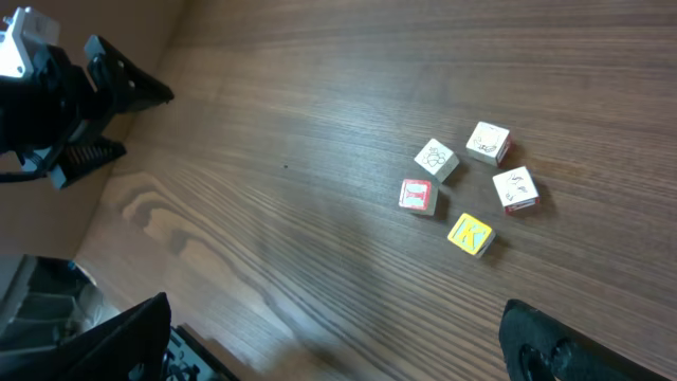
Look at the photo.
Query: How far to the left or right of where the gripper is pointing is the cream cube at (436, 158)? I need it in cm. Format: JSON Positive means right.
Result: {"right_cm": 10.1}
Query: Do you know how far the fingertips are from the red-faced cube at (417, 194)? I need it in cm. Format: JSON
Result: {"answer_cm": 26.9}
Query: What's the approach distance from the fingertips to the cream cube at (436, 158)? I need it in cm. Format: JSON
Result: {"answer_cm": 25.8}
